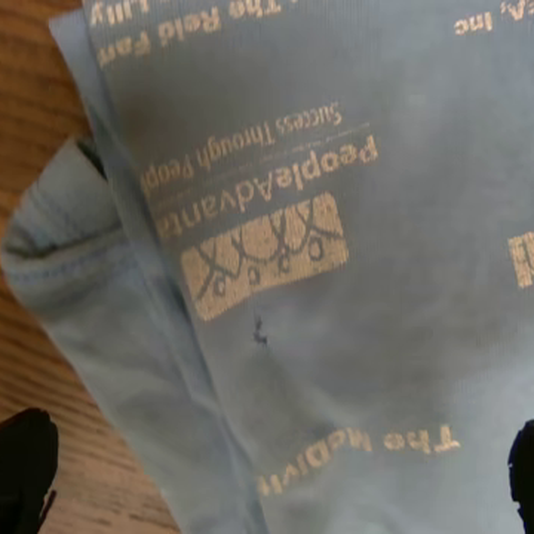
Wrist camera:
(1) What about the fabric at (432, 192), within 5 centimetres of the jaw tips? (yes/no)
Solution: no
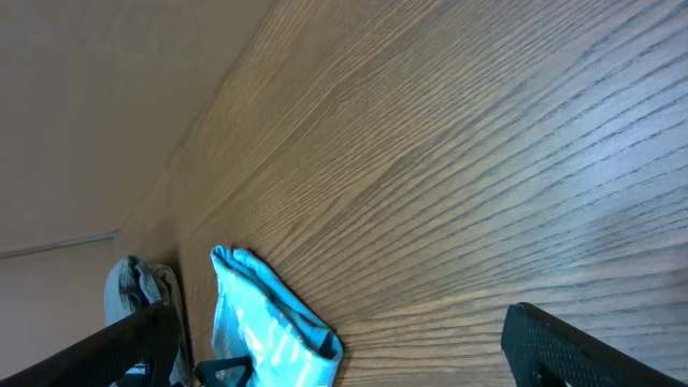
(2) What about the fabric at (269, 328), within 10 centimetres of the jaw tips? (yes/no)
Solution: no
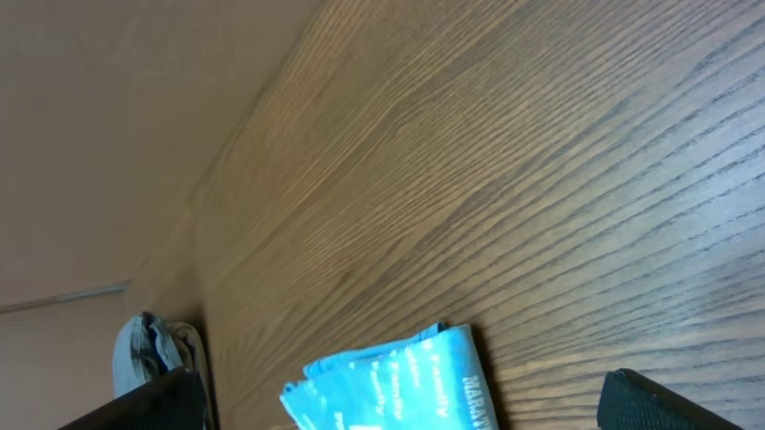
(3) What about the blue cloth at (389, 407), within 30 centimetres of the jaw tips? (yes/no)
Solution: yes
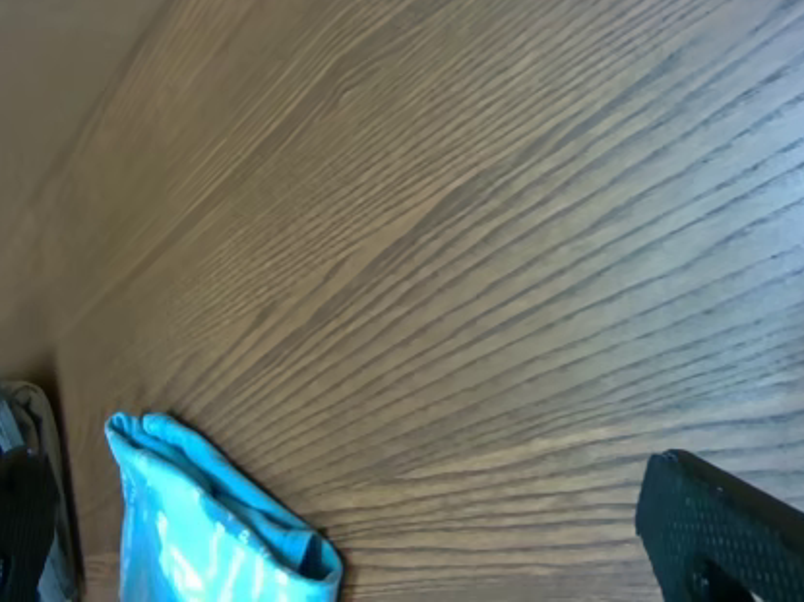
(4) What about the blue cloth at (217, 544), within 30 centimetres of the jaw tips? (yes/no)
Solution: no
